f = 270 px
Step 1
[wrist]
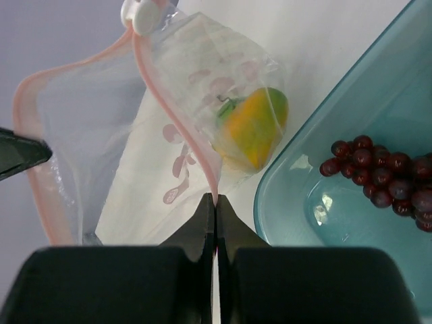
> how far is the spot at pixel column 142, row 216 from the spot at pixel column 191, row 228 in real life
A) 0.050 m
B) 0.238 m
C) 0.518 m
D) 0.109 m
C
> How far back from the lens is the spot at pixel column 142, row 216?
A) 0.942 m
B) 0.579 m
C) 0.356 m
B
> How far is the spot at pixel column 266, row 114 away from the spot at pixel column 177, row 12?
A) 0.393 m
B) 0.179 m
A
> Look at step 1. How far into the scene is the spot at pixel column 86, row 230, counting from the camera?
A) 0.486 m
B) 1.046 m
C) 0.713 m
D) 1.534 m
C
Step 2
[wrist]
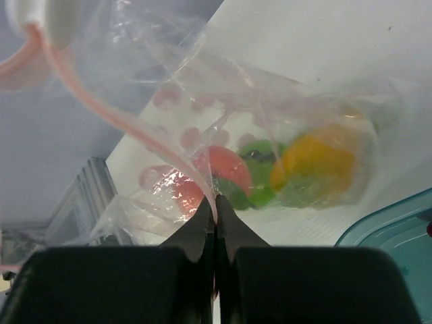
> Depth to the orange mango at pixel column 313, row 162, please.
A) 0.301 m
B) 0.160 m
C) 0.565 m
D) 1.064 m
A
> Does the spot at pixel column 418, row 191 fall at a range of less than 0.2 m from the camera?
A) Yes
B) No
B
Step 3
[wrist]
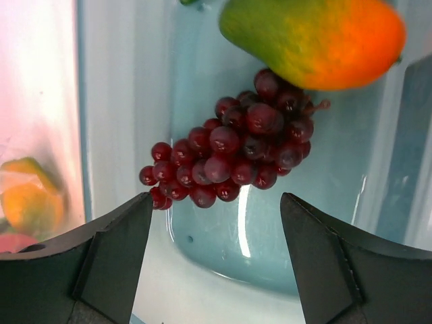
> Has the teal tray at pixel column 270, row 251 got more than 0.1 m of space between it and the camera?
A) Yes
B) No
A
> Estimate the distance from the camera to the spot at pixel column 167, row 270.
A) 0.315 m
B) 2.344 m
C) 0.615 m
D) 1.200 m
A
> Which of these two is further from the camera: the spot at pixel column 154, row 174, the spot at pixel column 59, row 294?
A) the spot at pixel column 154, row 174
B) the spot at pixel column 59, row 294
A
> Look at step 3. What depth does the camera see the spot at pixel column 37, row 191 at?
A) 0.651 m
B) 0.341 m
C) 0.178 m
B
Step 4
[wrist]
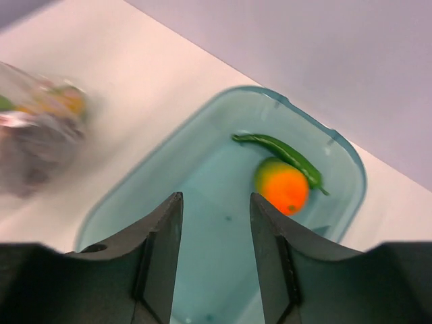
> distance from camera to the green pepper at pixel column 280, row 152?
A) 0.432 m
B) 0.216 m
A
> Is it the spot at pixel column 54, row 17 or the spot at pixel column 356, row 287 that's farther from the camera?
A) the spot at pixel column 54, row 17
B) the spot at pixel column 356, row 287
A
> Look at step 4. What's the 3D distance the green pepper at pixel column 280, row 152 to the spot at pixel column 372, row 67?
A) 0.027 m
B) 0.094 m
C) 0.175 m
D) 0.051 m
C
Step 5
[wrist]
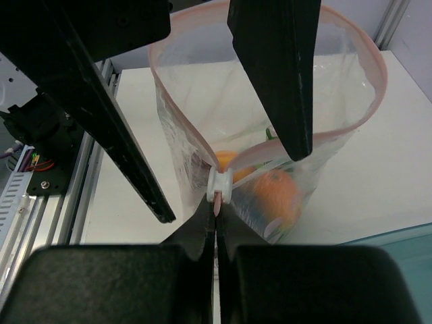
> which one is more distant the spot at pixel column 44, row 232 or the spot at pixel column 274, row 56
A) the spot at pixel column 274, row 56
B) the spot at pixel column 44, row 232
B
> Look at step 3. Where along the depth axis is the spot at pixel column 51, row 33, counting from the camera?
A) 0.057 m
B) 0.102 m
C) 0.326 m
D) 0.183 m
C
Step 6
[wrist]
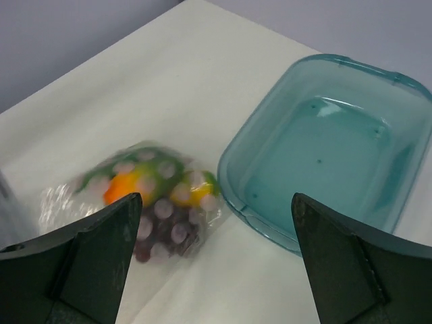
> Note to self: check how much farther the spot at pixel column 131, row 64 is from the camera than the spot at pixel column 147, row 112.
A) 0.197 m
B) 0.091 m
B
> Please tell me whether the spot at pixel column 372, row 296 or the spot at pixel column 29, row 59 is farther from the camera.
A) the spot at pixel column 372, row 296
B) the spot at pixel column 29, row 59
B
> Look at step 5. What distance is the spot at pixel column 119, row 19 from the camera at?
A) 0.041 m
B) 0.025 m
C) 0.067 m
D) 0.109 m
D
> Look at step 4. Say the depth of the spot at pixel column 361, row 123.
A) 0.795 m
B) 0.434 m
B
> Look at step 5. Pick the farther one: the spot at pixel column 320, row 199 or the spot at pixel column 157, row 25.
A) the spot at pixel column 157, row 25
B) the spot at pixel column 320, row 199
B
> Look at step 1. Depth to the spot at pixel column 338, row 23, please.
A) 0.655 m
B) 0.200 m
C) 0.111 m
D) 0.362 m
D
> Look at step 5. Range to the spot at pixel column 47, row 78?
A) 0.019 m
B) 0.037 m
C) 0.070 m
C
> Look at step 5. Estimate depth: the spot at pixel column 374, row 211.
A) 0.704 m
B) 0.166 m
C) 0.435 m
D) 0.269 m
C
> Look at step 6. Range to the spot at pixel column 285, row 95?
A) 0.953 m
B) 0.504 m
B
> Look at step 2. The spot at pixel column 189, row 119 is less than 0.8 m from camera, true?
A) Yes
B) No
A
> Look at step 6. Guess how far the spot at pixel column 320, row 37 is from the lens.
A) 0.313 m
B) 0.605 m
B
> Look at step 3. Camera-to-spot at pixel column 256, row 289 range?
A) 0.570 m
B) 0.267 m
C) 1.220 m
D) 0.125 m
B
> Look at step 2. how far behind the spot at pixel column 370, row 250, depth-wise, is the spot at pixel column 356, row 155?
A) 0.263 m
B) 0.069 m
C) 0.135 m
A
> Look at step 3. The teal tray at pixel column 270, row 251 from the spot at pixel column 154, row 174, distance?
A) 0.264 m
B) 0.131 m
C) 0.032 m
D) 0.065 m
B
